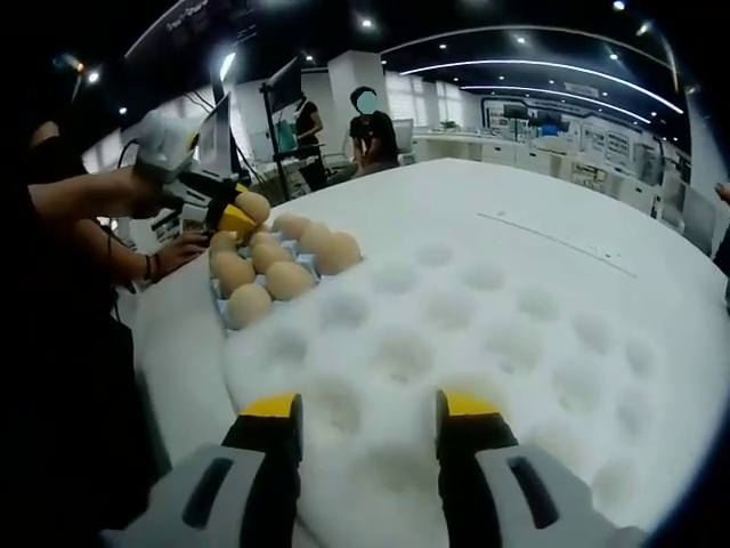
How far is the surface at 192,184 from me, looking through this camera in cm?
23.1 centimeters
Taking depth into account, what's the distance between the surface at 272,217 and the surface at 479,90 in cm?
685.3 centimeters
How far from the camera would you say the surface at 272,217 is in cm?
51.3 centimeters
Is the surface at 322,168 more distant from the camera than 300 centimeters? Yes or no?
no
